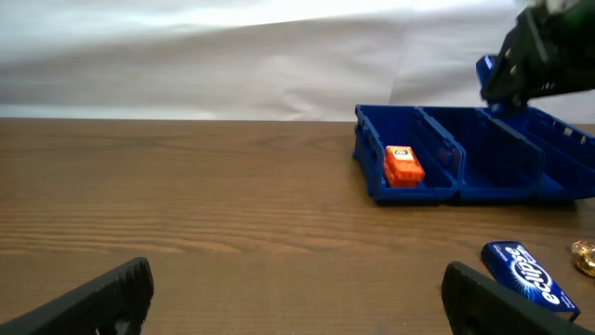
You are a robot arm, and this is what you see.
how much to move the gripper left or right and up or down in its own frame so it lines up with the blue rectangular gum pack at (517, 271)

19.9 cm to the right / 13.3 cm down

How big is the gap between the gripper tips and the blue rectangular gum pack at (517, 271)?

28.1 cm

